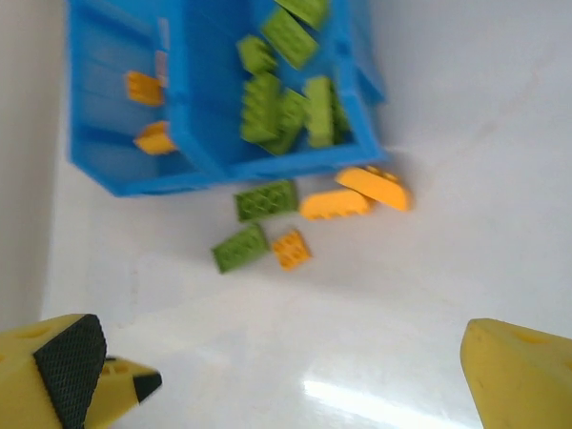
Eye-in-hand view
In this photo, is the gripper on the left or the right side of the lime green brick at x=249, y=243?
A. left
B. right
B
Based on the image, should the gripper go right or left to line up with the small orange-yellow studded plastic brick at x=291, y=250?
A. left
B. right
B
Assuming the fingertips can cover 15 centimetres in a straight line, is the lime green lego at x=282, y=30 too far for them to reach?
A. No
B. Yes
B
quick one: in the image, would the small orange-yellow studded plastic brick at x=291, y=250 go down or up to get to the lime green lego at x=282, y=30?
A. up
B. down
A
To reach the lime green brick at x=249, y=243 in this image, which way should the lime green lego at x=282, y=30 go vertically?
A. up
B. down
B
